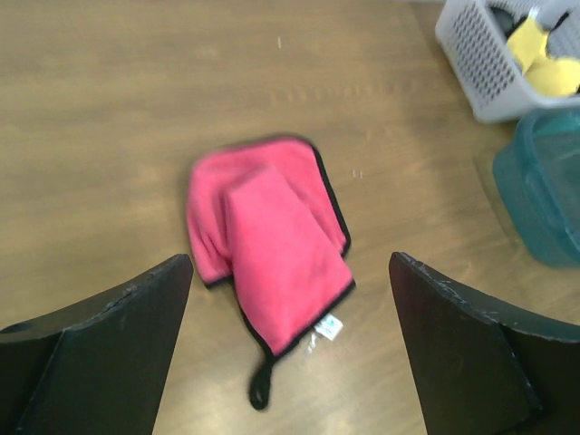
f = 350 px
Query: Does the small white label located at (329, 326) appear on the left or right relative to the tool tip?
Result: Right
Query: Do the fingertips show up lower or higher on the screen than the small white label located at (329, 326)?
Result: Higher
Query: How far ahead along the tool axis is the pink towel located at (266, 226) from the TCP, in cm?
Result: 12.4 centimetres
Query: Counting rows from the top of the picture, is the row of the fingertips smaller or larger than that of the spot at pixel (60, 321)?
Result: Smaller
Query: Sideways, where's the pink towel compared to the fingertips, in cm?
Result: Left: 2.2 centimetres
